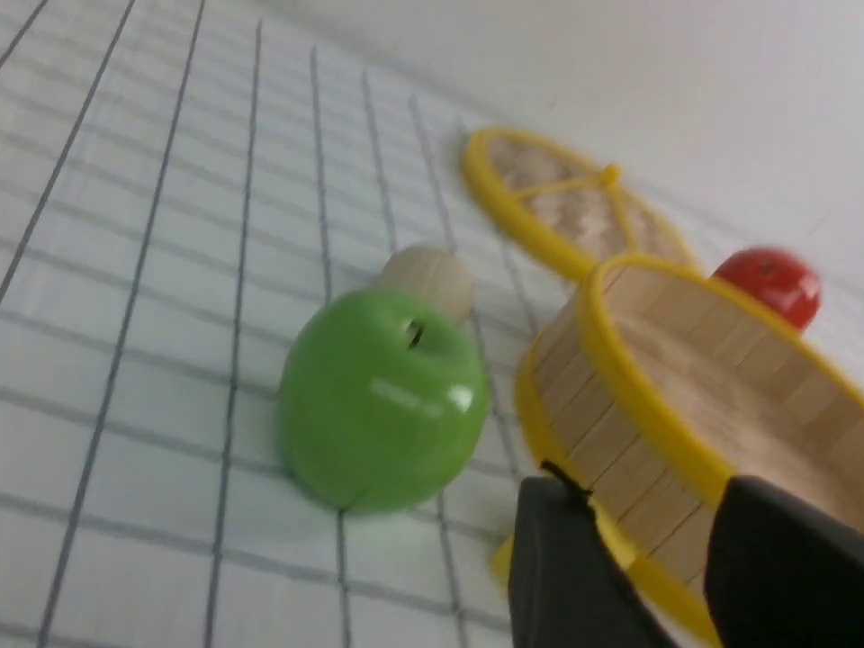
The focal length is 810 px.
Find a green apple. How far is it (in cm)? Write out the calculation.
Pixel: (384, 388)
Edge pixels: (324, 499), (434, 310)
Size in pixels = sqrt((434 - 324)^2 + (499 - 310)^2) = 219 px
True size ≈ 8.3 cm
Distance = focal length * true size / size in pixels = 810 * 8.3 / 219 = 30.7 cm
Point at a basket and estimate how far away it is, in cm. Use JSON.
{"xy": [736, 383], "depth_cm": 51.2}
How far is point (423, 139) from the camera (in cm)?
66.9
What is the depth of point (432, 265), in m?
0.427
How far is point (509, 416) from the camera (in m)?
0.422
